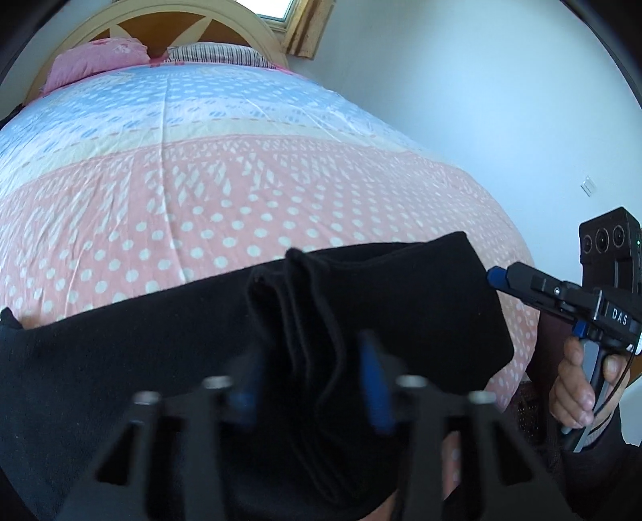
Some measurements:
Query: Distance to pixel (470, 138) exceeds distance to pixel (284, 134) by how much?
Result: 0.726 m
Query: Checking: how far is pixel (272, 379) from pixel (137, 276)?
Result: 0.112 m
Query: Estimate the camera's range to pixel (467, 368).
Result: 0.140 m
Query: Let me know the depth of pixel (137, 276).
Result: 0.133 m
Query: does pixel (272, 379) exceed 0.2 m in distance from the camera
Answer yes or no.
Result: no
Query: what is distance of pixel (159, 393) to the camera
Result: 0.089 m
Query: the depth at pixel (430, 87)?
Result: 1.146 m
